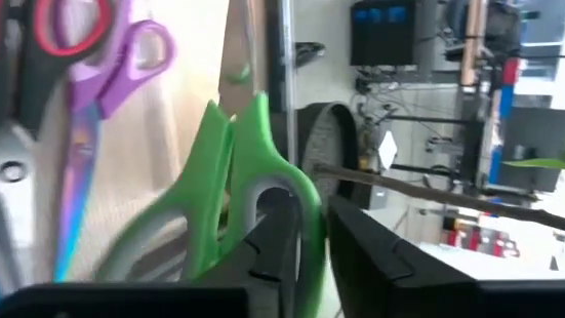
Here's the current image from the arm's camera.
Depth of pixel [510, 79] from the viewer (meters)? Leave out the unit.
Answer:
2.900
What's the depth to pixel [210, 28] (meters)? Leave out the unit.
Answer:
0.283
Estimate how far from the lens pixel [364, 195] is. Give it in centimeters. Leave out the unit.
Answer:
293.0
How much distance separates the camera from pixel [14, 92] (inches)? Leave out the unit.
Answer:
6.5
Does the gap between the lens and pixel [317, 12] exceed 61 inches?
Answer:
Yes.
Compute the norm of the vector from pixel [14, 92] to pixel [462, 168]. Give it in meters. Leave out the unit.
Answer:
3.231
